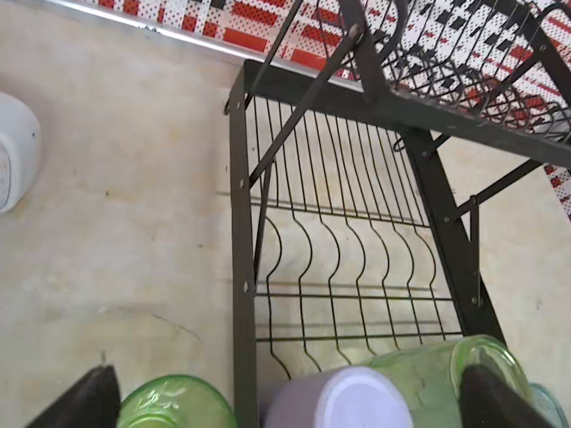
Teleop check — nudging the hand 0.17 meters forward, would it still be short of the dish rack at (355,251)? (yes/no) yes
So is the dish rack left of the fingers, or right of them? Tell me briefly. The dish rack? right.
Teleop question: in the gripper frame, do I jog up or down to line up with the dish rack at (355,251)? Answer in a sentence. The gripper should go down.
